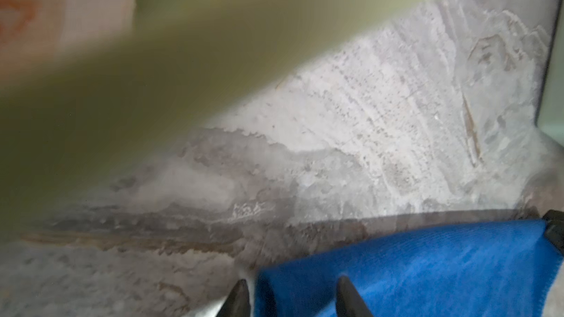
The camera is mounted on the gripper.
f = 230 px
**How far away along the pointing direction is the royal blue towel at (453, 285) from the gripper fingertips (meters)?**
0.044 m

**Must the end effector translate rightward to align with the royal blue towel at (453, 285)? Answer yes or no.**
Yes

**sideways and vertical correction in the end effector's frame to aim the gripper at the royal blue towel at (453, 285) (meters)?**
0.112 m right and 0.058 m down

